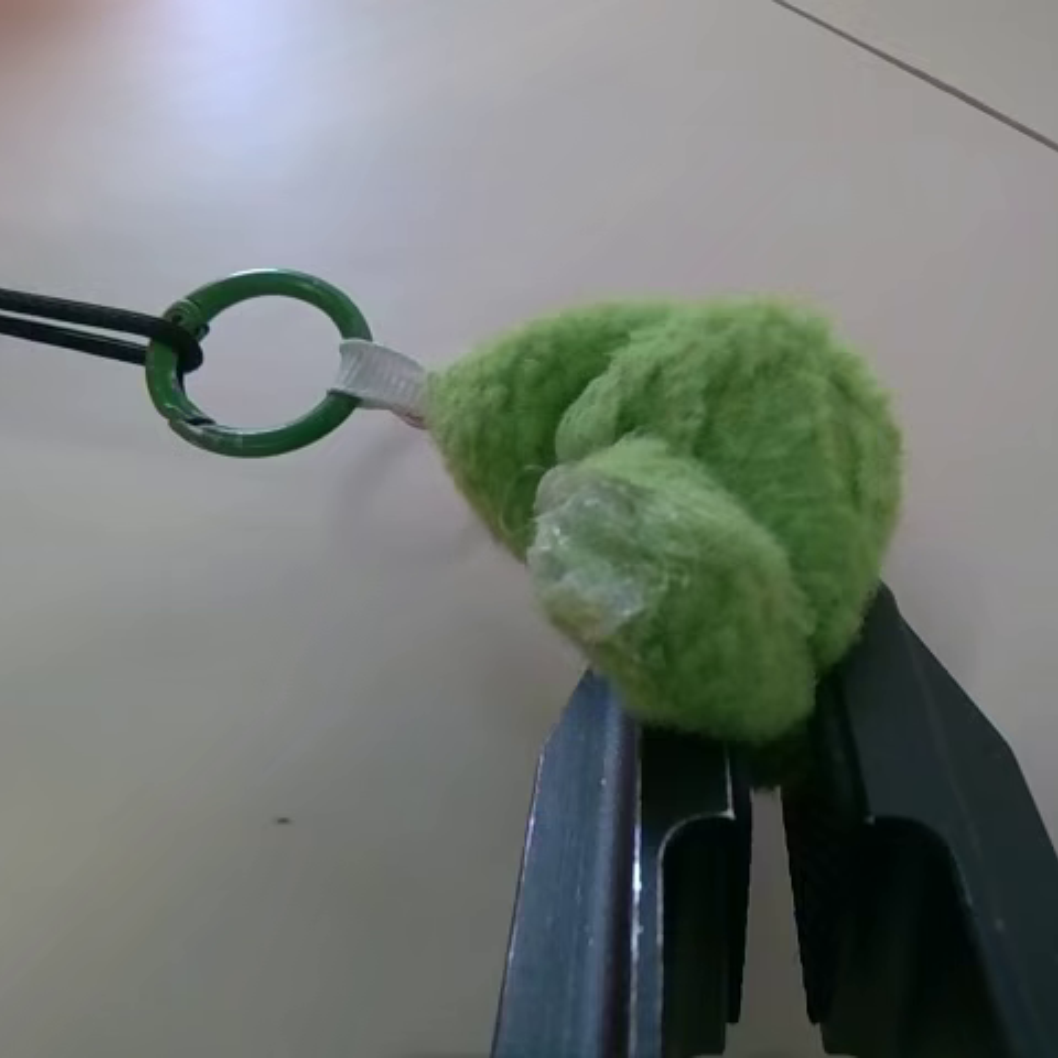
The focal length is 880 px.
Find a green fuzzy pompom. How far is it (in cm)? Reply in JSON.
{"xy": [679, 505], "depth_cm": 6.3}
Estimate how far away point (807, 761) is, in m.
0.069
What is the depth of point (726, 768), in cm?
6.4
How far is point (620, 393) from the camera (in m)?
0.075
